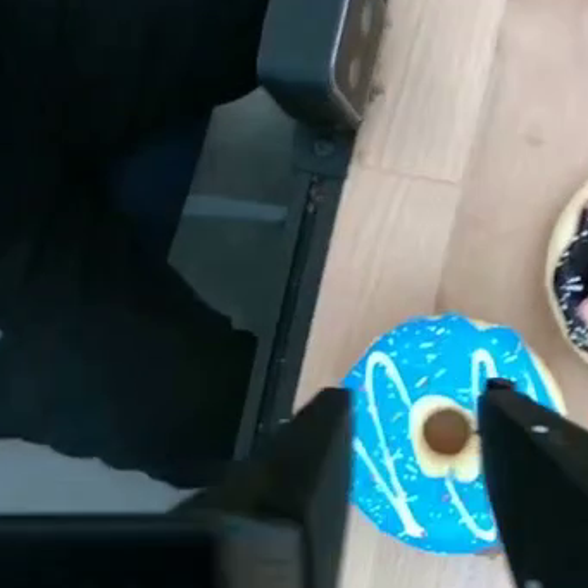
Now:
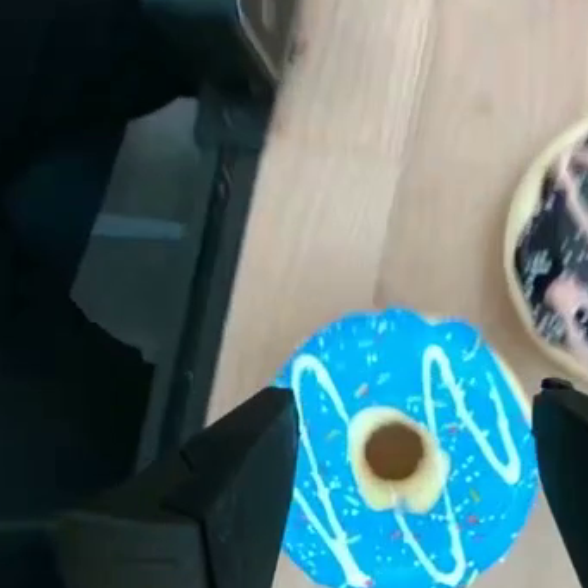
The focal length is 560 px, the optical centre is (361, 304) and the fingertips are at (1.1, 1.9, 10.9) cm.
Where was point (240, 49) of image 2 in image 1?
[330, 105]
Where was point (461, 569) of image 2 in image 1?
[495, 529]
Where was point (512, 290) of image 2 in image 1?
[552, 302]
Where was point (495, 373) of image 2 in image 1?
[533, 372]
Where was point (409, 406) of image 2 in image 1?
[460, 396]
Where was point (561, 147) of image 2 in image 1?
out of view
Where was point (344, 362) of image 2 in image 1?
[408, 359]
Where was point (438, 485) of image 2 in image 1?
[481, 460]
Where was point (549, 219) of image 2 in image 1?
[584, 245]
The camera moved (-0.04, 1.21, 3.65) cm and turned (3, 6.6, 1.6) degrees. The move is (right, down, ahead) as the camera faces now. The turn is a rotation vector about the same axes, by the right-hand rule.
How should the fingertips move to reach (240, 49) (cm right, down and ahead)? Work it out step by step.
Match in image 1: (330, 105)
Lens distortion: small
With the camera's turn undone = (330, 105) rotated by (-3, -6.6, -1.6) degrees = (261, 137)
Disparity in y = 137 - 49 = 88 px
Pixels from centre = 137 - 304 = -167 px
Depth = (focal length * move down - pixels from centre * move ahead) / disparity = (560 * 1.21 - (-167) * 3.65) / 88 = (677.6 - (-609.55)) / 88 = 1287.15 / 88 = 14.6 cm
Right of the camera = (x - centre x) * depth / focal length = (240 - 361) * 14.6 / 560 = -3.2 cm
Down from the camera = (y - centre y) * depth / focal length = (49 - 304) * 14.6 / 560 = -6.6 cm
From the fingertips = (right, down, depth) - fingertips = (-3.2, -6.6, 14.6) - (1.1, 1.9, 10.9) = (-4.3, -8.5, 3.7) cm
Between the fingers? no
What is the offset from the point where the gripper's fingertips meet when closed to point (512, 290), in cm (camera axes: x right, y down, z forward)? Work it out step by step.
Match in image 1: (552, 302)
Lens distortion: small
With the camera's turn undone = (552, 302) rotated by (-3, -6.6, -1.6) degrees = (483, 327)
Disparity in y = 327 - 290 = 37 px
Pixels from centre = 327 - 304 = 23 px
Depth = (focal length * move down - pixels from centre * move ahead) / disparity = (560 * 1.21 - 23 * 3.65) / 37 = (677.6 - 83.95) / 37 = 593.65 / 37 = 16.0 cm
Right of the camera = (x - centre x) * depth / focal length = (512 - 361) * 16.0 / 560 = 4.3 cm
Down from the camera = (y - centre y) * depth / focal length = (290 - 304) * 16.0 / 560 = -0.4 cm
From the fingertips = (right, down, depth) - fingertips = (4.3, -0.4, 16.0) - (1.1, 1.9, 10.9) = (3.2, -2.3, 5.1) cm
Between the fingers? no
